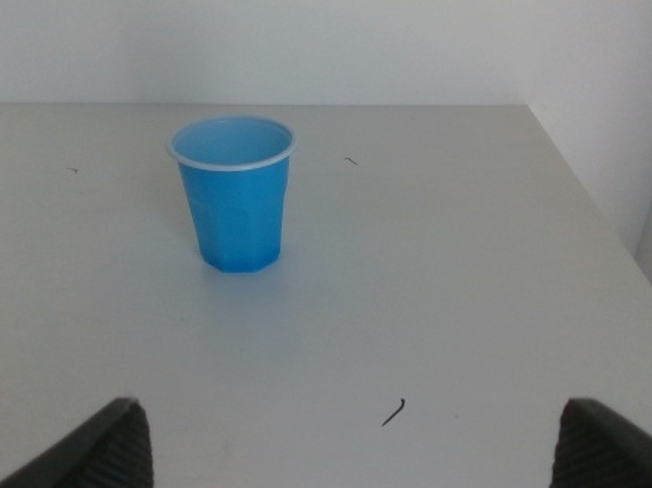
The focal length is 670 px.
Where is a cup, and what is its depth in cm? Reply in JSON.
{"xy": [230, 149], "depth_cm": 40.3}
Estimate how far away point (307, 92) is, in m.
0.628
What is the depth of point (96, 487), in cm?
9.1
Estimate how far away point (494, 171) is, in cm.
51.8
